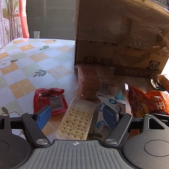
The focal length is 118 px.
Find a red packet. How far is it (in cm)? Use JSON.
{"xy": [51, 100], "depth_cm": 22.2}
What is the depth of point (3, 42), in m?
0.496
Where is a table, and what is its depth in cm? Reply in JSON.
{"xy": [16, 67], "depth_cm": 32.0}
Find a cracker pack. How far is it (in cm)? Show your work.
Location: (77, 121)
Opposite edges: (63, 116), (90, 125)
Apparent size = √((90 - 63)² + (125 - 116)²) = 28 px
Real size ≈ 4.7 cm
Depth = focal length · real size / apparent size = 118 · 4.7 / 28 = 19.8 cm
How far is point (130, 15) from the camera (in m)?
0.215
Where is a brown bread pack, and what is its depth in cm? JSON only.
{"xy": [94, 81], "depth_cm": 22.9}
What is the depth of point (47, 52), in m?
0.409
